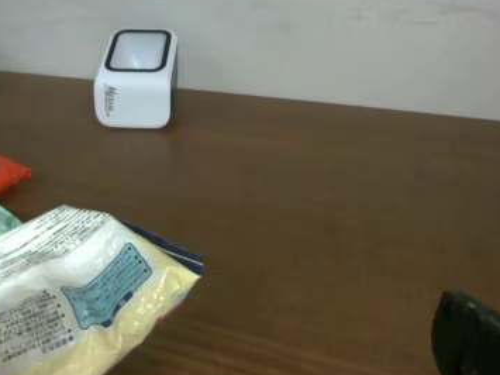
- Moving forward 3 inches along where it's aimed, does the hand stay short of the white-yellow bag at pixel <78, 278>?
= Yes
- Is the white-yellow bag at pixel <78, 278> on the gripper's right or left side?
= left
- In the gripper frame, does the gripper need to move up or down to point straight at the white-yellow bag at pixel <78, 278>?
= Down
